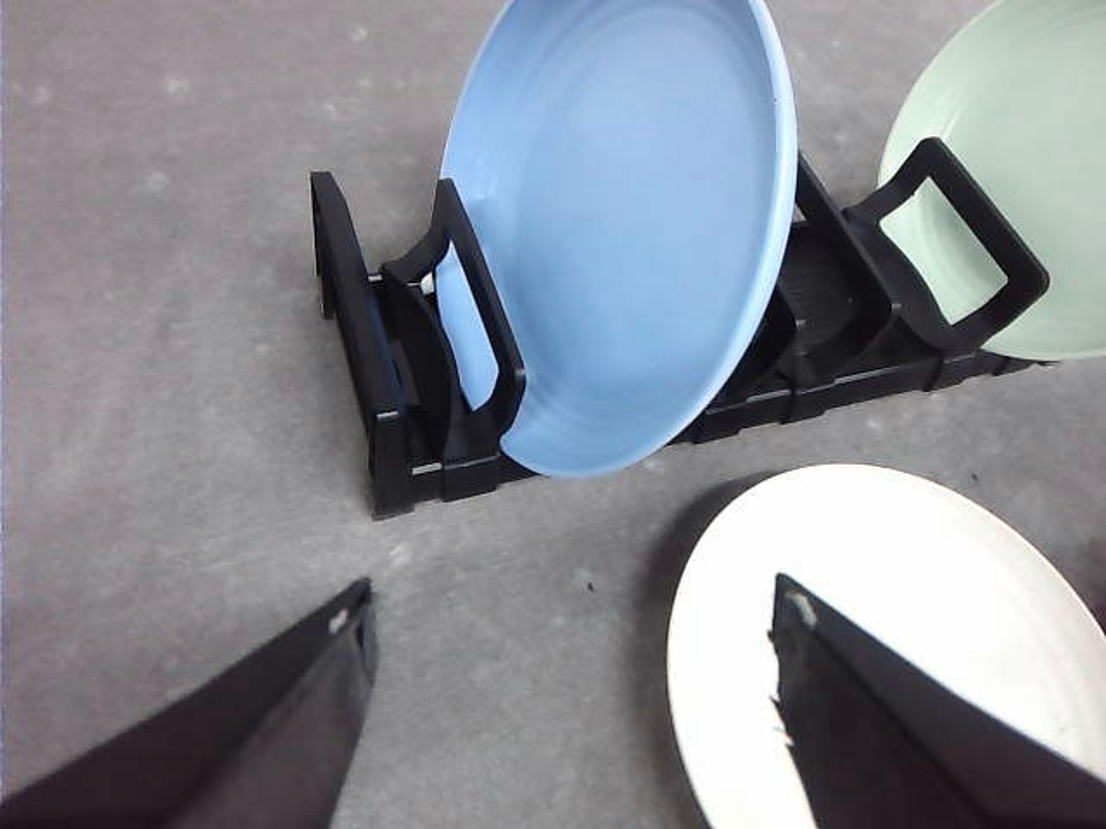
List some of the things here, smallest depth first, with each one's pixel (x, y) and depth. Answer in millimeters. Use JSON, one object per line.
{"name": "light blue plate", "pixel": [624, 171], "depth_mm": 310}
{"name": "white plate", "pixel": [913, 562], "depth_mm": 368}
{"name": "black dish rack", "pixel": [849, 320], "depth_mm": 395}
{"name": "light green plate", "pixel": [1018, 95], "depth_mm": 429}

